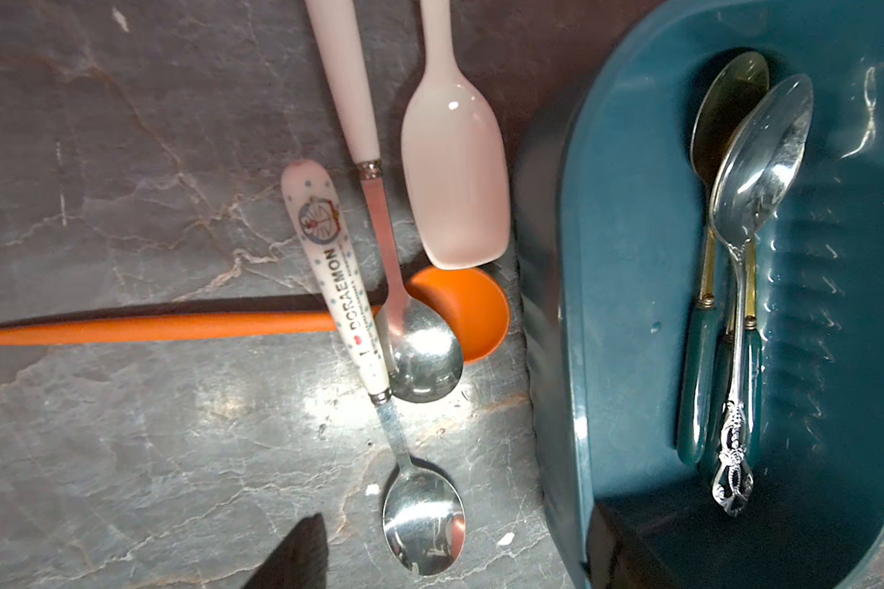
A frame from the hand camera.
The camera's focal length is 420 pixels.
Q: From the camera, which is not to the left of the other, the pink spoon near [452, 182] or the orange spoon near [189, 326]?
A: the pink spoon
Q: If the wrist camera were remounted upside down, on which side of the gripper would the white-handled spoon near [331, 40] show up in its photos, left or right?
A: right
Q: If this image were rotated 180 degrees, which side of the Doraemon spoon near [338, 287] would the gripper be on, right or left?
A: left
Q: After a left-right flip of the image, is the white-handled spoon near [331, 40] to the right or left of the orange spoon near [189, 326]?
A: left
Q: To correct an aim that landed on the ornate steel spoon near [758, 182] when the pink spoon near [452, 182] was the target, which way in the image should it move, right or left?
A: left
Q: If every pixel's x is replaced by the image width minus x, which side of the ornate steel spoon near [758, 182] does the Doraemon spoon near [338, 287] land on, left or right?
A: right
